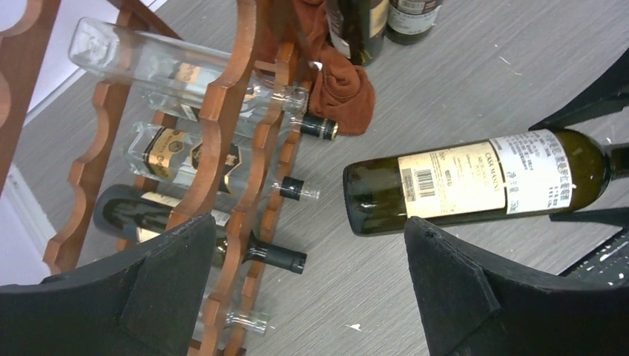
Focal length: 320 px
distance from fingertips to the wine bottle @ 162,150: 346mm
measured fingertip distance to the wine rack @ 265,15: 196mm
lateral correction for the brown cloth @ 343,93: right
